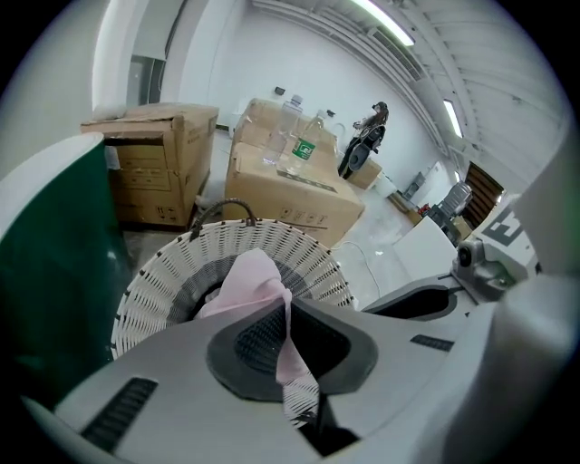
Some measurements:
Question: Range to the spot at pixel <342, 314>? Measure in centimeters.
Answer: 7.3 cm

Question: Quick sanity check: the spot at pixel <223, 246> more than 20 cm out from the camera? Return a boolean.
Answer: true

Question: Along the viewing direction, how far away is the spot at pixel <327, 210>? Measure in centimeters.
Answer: 50.1 cm

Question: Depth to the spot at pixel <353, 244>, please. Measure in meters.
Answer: 1.222 m

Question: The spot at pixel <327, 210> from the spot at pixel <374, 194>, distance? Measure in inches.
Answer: 128.9 in

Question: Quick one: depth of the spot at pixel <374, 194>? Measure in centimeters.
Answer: 294.9 cm

